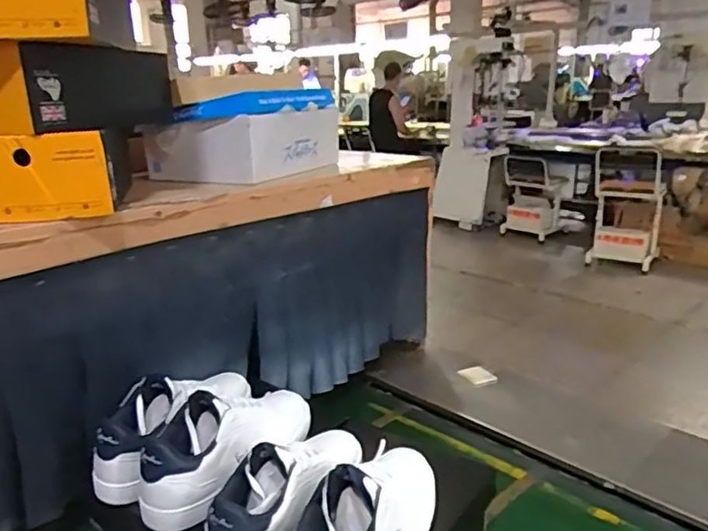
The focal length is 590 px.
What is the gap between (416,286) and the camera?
4.320 ft

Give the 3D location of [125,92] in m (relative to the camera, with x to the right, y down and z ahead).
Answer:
(-0.313, -0.236, 0.796)

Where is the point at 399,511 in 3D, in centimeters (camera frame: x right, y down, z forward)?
(4.8, 26.6, 63.9)

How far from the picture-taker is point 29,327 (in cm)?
71.5

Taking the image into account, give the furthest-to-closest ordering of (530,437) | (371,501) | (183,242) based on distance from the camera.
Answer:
(530,437) > (183,242) > (371,501)

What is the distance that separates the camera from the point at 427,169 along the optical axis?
1.25m

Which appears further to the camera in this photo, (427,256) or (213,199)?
(427,256)

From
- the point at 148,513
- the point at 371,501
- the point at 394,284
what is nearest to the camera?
the point at 371,501

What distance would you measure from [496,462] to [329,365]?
0.34 meters

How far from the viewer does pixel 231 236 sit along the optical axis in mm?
926

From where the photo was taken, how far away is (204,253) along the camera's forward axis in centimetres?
89.1

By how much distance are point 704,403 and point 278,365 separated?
2158mm

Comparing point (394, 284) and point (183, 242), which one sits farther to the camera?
point (394, 284)

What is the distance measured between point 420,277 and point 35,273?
0.82 meters

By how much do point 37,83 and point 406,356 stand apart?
894 millimetres

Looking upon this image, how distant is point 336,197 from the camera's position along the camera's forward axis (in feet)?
3.53

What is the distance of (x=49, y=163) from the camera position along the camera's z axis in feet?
2.27

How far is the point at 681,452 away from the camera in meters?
1.03

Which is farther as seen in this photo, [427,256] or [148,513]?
[427,256]

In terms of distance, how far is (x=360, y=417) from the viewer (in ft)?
3.68

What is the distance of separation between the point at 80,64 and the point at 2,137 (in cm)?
13.4

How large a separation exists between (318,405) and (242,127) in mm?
510

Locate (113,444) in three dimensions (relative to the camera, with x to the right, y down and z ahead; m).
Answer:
(-0.300, 0.223, 0.712)
